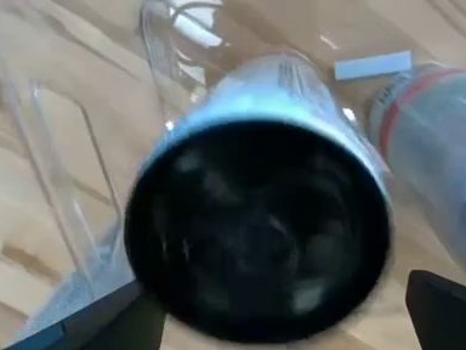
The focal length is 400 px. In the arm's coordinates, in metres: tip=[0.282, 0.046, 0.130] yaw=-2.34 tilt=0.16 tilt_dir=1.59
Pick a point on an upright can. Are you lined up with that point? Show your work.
Upright can: at (257, 231)
Going straight down, the gripper lands at: (293, 286)
Error right in the picture: about -0.008 m
Error up in the picture: about 0.026 m
Picture right, in the arm's axes = (cos(yaw), sin(yaw)) = (cos(-2.34), sin(-2.34)) = (-0.696, -0.718)
Picture up, in the arm's axes = (-sin(yaw), cos(yaw)) = (0.718, -0.696)
Move = error right * picture right + error up * picture up = -0.008 * (-0.696, -0.718) + 0.026 * (0.718, -0.696) = (0.024, -0.012) m
Goal = tip + move = (0.282, 0.046) + (0.024, -0.012) = (0.306, 0.034) m
Distance to move = sqrt(0.024^2 + (-0.012)^2) = 0.027 m
Lined up (within 0.02 m)? 0.027 >= 0.02, so no
